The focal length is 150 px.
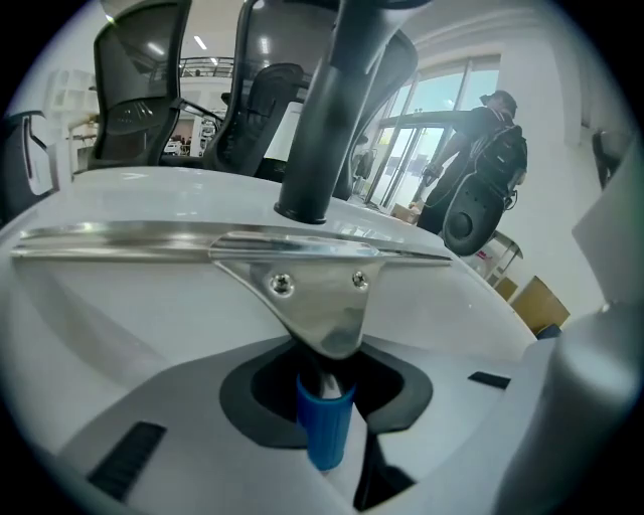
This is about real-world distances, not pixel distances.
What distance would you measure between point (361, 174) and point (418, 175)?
1.592 meters

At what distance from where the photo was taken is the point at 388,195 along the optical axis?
334.9 cm

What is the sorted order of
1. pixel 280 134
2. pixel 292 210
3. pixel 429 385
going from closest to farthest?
pixel 429 385, pixel 292 210, pixel 280 134

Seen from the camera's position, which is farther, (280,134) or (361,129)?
(361,129)

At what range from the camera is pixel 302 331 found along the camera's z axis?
3.16 inches

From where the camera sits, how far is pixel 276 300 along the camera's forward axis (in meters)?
0.085

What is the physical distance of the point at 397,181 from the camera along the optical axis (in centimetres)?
311.7

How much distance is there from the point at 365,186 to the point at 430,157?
2008 millimetres

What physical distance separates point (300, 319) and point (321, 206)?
9.3 cm

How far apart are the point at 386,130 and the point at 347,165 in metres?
4.666

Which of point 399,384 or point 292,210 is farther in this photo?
point 292,210

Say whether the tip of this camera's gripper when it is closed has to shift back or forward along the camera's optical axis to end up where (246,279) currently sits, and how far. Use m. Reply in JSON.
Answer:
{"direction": "back", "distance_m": 0.023}

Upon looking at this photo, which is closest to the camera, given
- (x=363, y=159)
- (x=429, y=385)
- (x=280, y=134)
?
(x=429, y=385)

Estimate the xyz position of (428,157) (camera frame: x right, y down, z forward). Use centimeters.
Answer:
(224.7, -215.0, 243.7)

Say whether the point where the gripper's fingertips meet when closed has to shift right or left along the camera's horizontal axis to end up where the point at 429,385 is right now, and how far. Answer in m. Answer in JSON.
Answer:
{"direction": "right", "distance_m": 0.042}

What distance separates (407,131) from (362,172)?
1584mm

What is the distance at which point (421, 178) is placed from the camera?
2.647 m

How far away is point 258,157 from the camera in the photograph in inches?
12.36

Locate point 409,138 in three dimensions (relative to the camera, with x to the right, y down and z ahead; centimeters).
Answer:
(209.5, -289.3, 274.1)

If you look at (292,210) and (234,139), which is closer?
(292,210)

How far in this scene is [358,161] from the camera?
12.163 ft

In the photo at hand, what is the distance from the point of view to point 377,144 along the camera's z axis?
361.0 centimetres

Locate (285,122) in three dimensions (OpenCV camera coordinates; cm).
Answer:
(-8.5, -33.1, 28.6)

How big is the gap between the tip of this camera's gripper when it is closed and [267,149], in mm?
402

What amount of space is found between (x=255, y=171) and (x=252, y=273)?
34.4 cm

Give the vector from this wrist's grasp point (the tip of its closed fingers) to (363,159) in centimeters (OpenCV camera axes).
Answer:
(116.1, -279.3, 351.3)

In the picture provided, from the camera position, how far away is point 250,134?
329 mm
